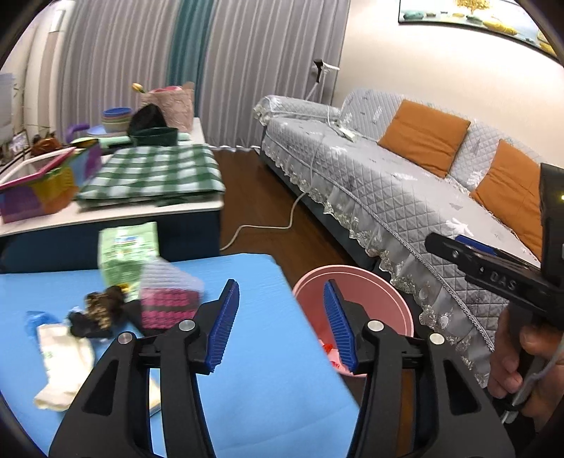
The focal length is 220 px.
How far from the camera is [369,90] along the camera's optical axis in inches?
55.13

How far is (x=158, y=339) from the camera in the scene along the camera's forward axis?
2.68 inches

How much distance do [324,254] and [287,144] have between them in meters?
0.716

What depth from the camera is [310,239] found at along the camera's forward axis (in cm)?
98.9

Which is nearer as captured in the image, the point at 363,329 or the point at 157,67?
the point at 363,329

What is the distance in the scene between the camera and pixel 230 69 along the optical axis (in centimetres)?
157.5

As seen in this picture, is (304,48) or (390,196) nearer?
(390,196)

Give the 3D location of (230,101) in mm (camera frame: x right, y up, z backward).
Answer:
(-494, 1226, -1781)

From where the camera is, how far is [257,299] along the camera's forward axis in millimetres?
311

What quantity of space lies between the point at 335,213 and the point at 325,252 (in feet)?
0.583

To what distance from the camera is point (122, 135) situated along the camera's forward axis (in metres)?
0.539

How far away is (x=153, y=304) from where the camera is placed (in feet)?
0.713

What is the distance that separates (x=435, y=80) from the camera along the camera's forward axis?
91.0 cm

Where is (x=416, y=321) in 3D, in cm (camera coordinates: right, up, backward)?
(42.7, -29.1, -55.0)

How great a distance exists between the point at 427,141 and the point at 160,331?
131.4 cm

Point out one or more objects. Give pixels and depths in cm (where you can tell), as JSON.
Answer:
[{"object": "pink patterned packet", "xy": [166, 307], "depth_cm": 22.6}, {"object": "white crumpled wrapper", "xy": [62, 359]}, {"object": "dark scrap", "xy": [95, 314]}, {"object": "green packet", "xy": [127, 254], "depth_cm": 24.4}, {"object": "blue bench", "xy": [268, 352], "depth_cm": 24.3}]

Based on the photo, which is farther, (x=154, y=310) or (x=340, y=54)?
(x=340, y=54)

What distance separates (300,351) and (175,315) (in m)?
0.165
